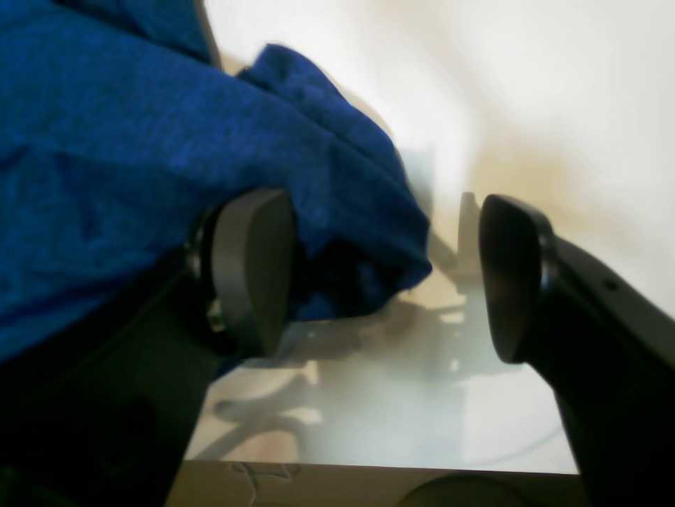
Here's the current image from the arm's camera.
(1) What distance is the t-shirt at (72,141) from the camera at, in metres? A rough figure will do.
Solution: 0.12
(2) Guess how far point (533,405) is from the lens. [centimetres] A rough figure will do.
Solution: 18
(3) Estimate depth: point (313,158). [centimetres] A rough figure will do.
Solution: 11
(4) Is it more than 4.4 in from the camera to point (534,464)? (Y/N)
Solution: Y.
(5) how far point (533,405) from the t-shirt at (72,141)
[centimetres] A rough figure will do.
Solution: 22
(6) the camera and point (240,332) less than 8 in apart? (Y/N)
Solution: Y.
